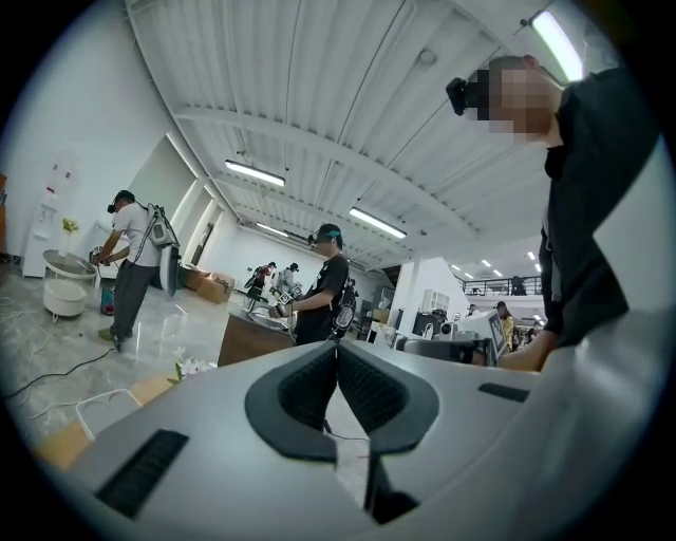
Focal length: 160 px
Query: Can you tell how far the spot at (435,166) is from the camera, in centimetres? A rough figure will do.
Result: 157 centimetres
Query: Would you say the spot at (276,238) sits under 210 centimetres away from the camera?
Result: no
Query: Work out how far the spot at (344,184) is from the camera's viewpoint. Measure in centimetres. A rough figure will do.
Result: 249 centimetres
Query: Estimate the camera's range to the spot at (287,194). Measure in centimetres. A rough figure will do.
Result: 330 centimetres
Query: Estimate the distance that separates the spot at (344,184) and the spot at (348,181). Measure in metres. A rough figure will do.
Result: 0.11 metres
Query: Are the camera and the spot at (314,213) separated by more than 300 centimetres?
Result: yes
